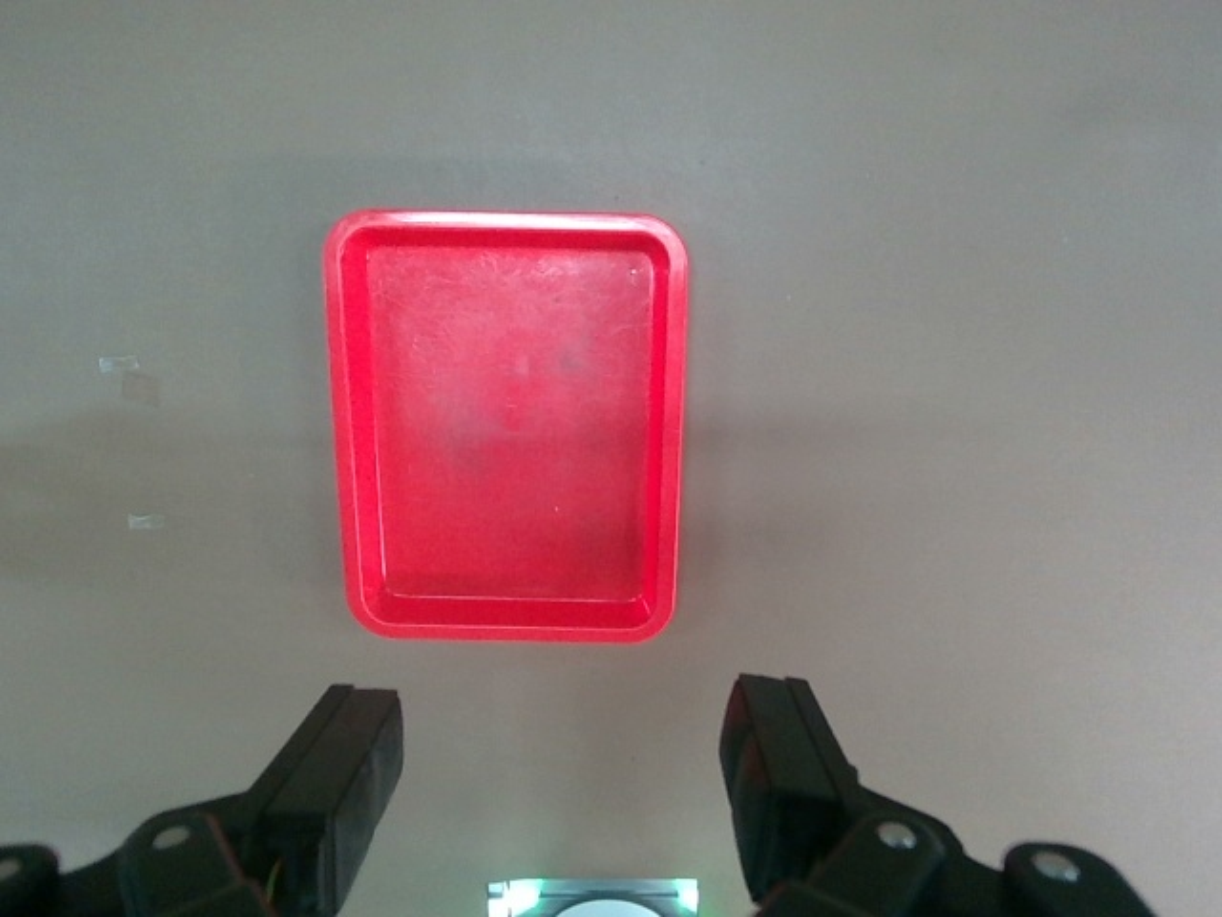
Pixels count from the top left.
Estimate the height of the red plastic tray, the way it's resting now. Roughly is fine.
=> 29 millimetres
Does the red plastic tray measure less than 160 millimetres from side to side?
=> no
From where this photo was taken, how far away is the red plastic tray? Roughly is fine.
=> 581 millimetres
